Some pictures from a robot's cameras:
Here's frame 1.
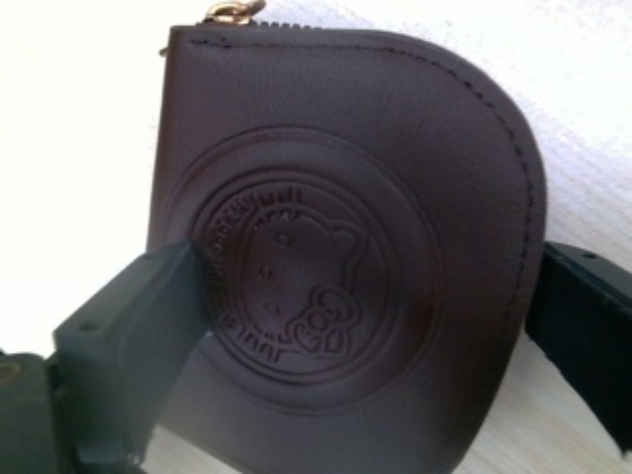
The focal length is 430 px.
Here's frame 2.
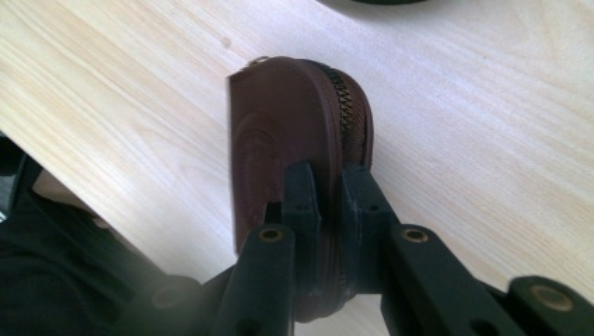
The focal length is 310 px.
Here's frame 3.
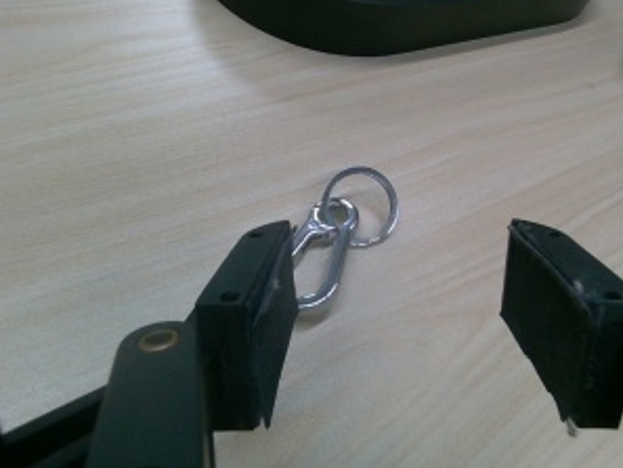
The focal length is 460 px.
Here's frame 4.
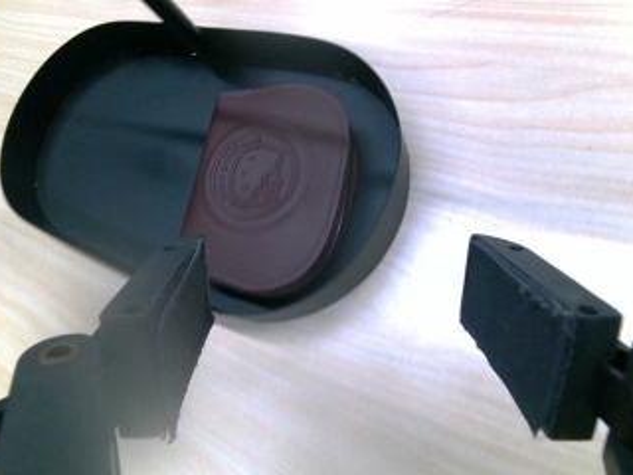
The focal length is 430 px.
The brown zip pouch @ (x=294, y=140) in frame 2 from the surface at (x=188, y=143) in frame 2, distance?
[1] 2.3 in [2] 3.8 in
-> 2
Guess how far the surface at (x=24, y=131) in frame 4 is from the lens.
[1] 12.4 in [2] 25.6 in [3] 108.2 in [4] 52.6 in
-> 1
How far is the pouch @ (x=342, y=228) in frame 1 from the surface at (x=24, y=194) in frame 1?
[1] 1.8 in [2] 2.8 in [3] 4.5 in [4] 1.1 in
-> 3
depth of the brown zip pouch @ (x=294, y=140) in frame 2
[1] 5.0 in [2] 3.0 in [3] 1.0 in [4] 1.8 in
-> 1
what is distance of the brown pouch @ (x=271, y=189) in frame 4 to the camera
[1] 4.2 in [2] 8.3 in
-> 2
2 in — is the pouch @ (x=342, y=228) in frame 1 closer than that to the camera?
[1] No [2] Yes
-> 1
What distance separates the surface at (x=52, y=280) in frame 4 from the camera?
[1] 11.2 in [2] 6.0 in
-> 1
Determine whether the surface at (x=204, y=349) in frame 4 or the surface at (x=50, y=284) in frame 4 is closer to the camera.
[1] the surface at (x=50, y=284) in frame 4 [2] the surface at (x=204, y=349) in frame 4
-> 2
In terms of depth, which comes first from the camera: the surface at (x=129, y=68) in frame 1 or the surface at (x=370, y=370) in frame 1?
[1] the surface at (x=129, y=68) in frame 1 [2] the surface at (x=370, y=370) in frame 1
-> 2
